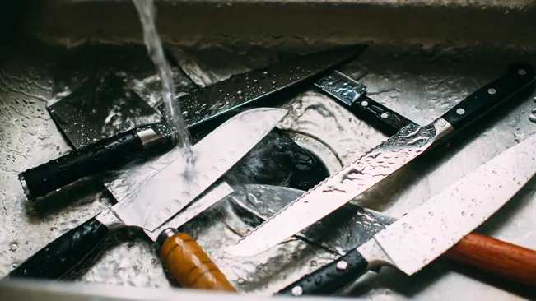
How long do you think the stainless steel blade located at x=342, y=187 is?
About 19.4 centimeters.

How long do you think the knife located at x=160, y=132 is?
About 31.9 centimeters.

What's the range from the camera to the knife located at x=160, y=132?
Approximately 73.4 centimeters.

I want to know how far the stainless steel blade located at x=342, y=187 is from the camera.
Looks like 67.3 centimeters.

